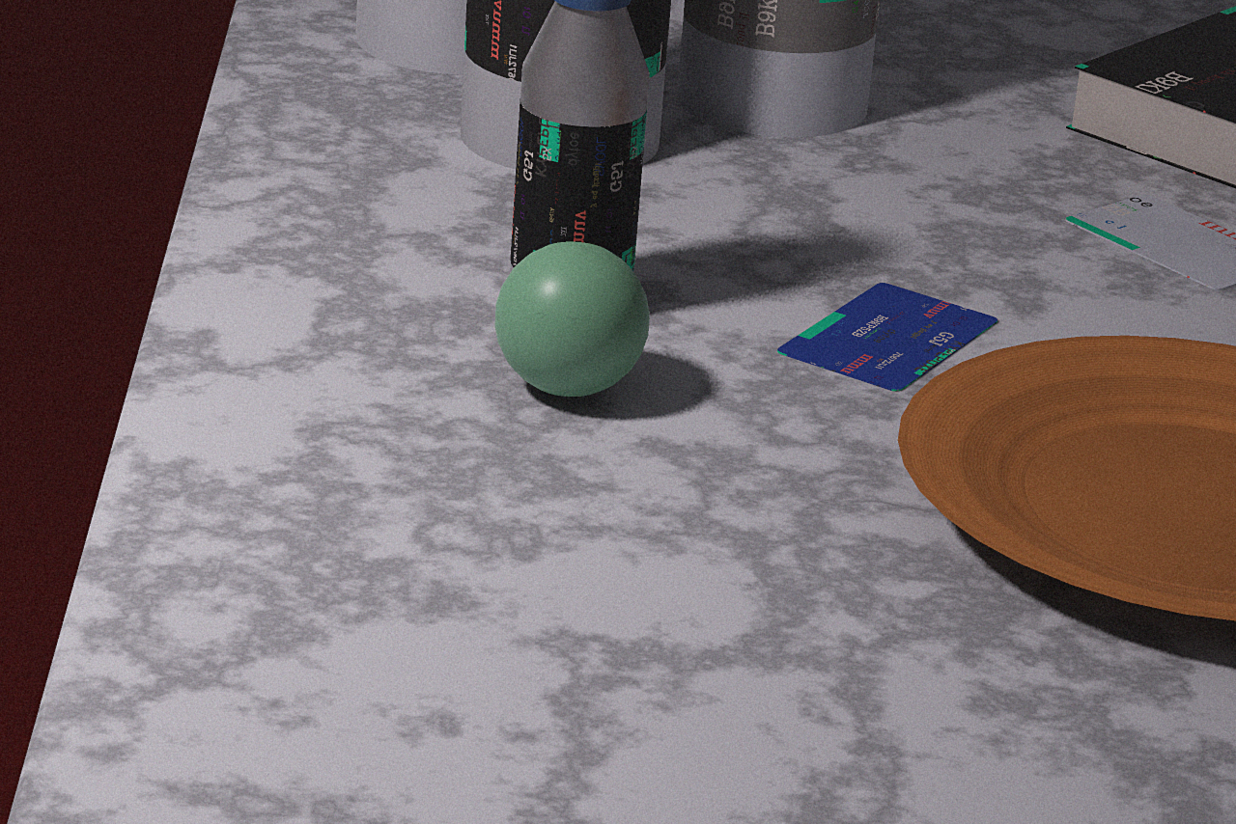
Let me know the depth of the card at (1166, 237).

~4.4 ft

Let me know the depth of the ball at (572, 318).

~3.7 ft

Let me know the depth of pixel (139, 781).

~3.0 ft

Let me know the depth of pixel (169, 303).

~4.0 ft

Let me know the depth of pixel (1005, 180).

~4.6 ft

Let me know the depth of pixel (1150, 513).

~3.6 ft

How far away from the viewer does pixel (680, 358) sit?

~4.0 ft

